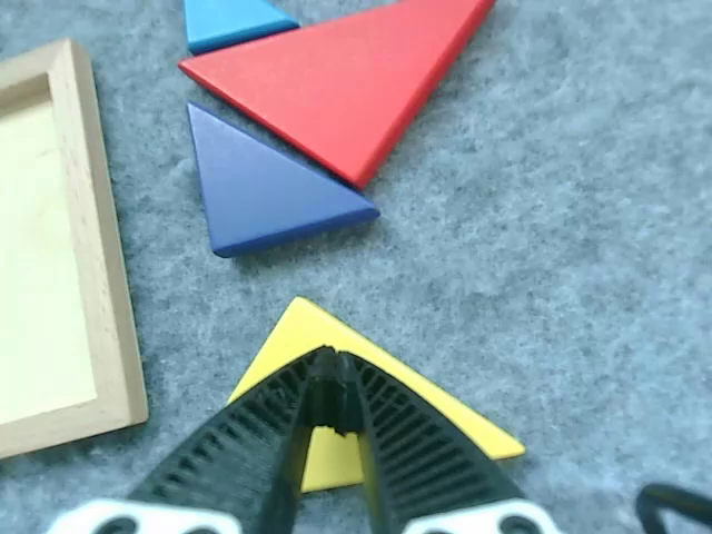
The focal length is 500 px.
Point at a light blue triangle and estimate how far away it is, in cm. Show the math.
Pixel: (230, 19)
Endpoints: (185, 27), (298, 27)
Apparent size = 298 - 185 = 113 px
Real size ≈ 3.4 cm
Distance from the camera = focal length × real size / apparent size = 500 × 3.4 / 113 = 15.0 cm
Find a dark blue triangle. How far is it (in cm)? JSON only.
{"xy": [263, 186], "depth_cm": 13.7}
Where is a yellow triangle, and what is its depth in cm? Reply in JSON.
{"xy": [303, 329], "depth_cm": 13.1}
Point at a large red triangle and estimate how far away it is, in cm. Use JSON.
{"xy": [350, 75], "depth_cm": 13.6}
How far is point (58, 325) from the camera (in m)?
0.144
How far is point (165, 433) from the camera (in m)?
0.141
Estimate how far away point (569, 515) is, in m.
0.121
